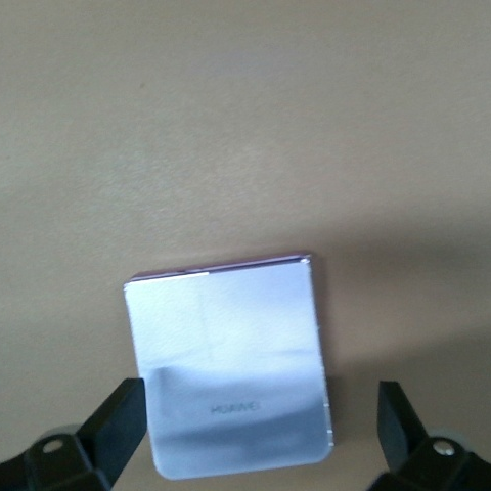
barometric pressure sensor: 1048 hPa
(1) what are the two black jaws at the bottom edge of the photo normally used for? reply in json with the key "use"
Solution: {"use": "gripping and picking up objects"}
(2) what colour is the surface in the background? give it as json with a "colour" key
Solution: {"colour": "beige"}
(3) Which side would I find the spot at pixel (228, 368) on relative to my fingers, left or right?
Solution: left
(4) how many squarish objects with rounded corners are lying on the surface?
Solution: there is one squarish object on the surface.
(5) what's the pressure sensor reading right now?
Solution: the pressure sensor reads 1048 hPa.
